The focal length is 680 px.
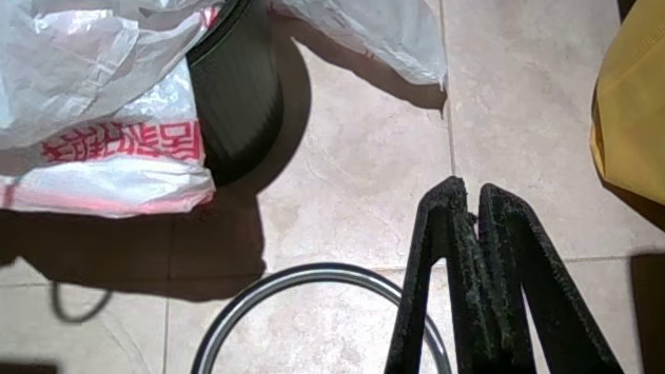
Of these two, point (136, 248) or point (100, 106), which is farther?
point (136, 248)

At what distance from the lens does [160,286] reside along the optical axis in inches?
28.43

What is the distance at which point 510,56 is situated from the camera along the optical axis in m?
0.785

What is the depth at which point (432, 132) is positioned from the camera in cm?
75.8

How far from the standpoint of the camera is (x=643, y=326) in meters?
0.655

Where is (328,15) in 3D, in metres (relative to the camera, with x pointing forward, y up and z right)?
(0.724, 0.176, -0.003)

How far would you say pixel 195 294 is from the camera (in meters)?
0.715

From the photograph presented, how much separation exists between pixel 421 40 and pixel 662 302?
0.380 meters

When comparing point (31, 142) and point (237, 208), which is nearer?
point (31, 142)

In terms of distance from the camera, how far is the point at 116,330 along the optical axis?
0.710 metres

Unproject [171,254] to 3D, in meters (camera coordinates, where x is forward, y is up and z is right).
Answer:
(0.734, -0.072, -0.166)

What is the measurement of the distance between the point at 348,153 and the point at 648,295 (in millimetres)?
354

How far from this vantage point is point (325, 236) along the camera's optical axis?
72.4cm

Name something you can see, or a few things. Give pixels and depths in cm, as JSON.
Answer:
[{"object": "bin", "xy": [240, 62], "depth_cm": 56.9}, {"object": "new bag", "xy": [61, 62], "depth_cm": 44.6}]

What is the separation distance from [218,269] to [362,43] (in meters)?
0.281

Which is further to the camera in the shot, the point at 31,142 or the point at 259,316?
the point at 259,316

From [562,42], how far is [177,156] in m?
0.500

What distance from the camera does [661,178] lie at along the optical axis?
2.121 ft
